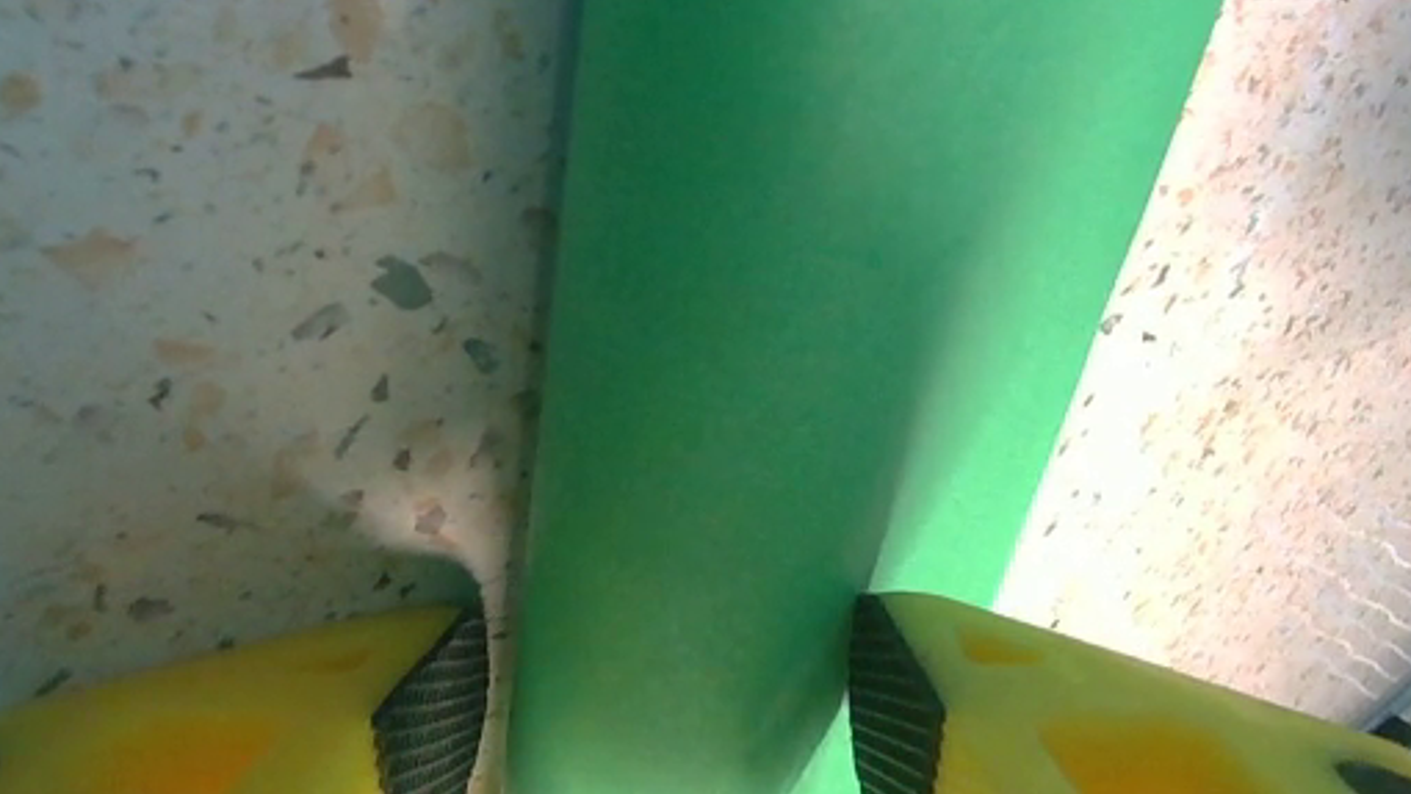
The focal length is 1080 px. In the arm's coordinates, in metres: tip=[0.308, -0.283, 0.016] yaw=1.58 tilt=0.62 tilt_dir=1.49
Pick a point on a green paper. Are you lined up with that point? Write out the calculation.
Green paper: at (861, 134)
Where the gripper would land if lowered straight down: (653, 640)
Gap right in the image ≈ 0.012 m
Gap up in the image ≈ 0.047 m
Image right, in the arm's axes = (cos(yaw), sin(yaw)) = (cos(1.58), sin(1.58)) = (-0.009, 1.000)
Image up, in the arm's axes = (-sin(yaw), cos(yaw)) = (-1.000, -0.009)
Move = gap right * image right + gap up * image up = 0.012 * (-0.009, 1.000) + 0.047 * (-1.000, -0.009) = (-0.047, 0.012) m
New position = tip + move = (0.308, -0.283) + (-0.047, 0.012) = (0.261, -0.271) m
Distance to move = sqrt((-0.047)^2 + 0.012^2) = 0.049 m
Lined up (within 0.02 m)? 0.049 >= 0.02, so no
